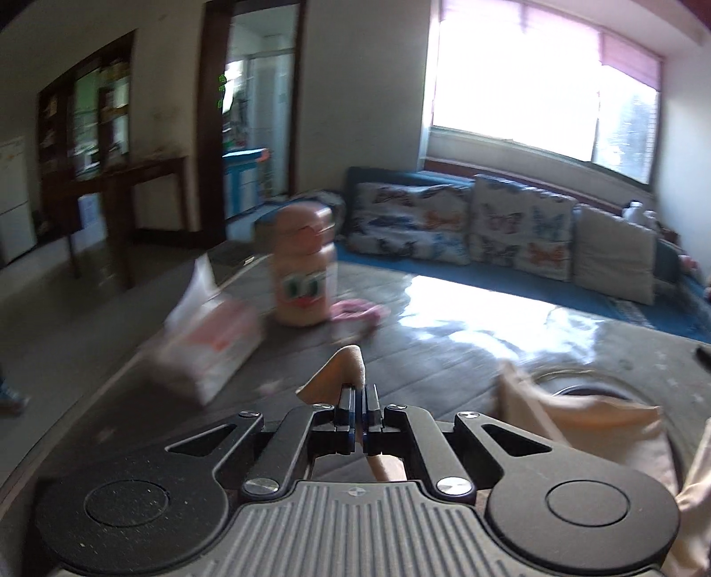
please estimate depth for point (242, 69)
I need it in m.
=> 3.056 m.
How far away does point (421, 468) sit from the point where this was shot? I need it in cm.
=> 7.0 cm.
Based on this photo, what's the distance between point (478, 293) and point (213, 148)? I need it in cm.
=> 244.8 cm.
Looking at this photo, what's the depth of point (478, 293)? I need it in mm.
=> 570 mm.
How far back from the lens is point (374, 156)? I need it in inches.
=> 73.1 in.
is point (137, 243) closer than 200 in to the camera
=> Yes.
